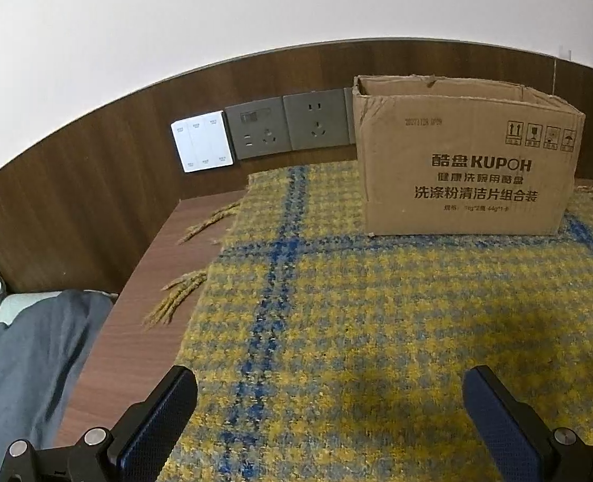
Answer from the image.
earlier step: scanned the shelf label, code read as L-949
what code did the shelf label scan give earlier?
L-949
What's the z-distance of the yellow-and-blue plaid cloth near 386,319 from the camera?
about 24.8 cm
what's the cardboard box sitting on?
the yellow and blue checked cloth
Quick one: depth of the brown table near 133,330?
about 31.0 cm
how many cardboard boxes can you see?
just one
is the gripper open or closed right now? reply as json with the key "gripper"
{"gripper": "open"}
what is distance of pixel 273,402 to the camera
about 20.7 cm
